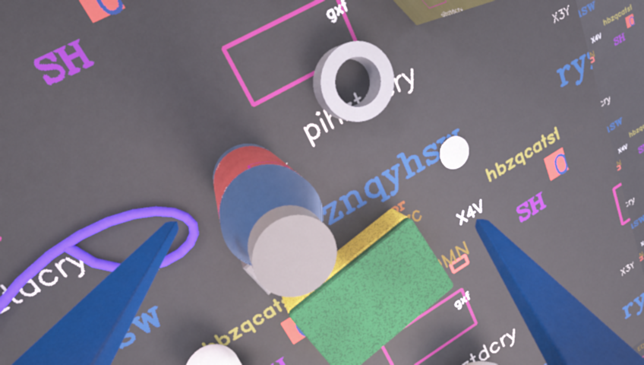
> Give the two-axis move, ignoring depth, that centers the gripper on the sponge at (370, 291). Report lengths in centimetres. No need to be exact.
Shift it 3cm right and 12cm down.
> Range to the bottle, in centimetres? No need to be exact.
14cm, roughly.
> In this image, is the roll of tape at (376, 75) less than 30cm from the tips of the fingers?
yes
